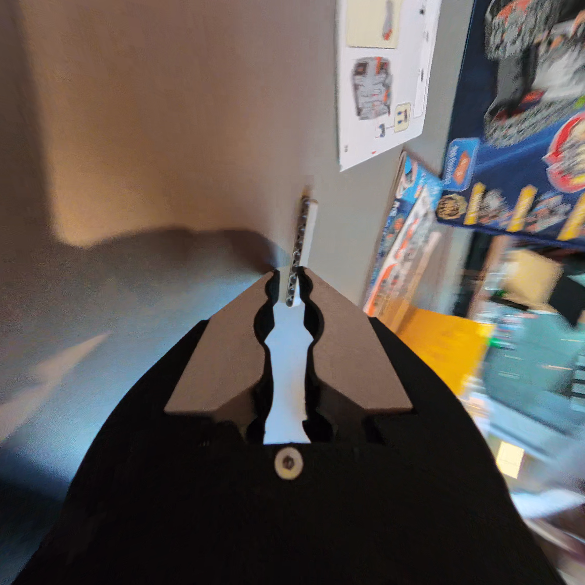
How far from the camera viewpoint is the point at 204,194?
4.21 inches

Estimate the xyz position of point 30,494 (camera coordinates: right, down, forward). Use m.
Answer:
(-0.103, 0.080, 0.097)

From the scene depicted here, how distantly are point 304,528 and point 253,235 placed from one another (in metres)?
0.118

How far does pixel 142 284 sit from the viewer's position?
0.335 ft

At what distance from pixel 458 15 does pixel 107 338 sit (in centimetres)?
34.7

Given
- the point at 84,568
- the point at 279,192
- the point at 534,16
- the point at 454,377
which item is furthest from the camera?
the point at 454,377

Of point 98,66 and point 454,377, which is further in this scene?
point 454,377

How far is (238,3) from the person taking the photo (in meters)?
0.091

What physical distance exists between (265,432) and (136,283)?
170mm

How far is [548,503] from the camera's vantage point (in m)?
0.872

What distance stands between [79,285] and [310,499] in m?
0.099

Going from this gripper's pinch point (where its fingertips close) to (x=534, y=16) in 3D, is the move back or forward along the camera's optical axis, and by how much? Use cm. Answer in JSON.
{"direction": "forward", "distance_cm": 4.2}

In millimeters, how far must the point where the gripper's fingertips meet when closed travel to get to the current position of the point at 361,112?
114

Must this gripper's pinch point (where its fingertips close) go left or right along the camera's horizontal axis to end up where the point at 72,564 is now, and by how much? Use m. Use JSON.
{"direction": "left", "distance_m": 0.033}

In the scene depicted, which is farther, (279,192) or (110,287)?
(279,192)

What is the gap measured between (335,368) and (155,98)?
10.8cm

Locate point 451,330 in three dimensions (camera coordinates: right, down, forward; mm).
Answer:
(245, 58, 379)

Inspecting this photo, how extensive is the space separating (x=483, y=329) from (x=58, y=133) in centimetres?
47.6

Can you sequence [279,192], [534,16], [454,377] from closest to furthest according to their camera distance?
[279,192] < [534,16] < [454,377]

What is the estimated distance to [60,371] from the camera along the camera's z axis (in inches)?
3.65

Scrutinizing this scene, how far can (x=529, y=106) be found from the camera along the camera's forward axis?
0.720 ft

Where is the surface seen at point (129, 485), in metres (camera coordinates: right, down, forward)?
(-0.033, 0.039, 0.050)

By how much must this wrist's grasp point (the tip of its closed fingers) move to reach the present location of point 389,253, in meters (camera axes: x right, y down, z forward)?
(0.106, -0.029, 0.111)

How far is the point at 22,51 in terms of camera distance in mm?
62

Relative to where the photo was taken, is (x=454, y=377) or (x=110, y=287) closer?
(x=110, y=287)

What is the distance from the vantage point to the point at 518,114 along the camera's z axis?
8.92 inches

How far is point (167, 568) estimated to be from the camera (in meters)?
0.038
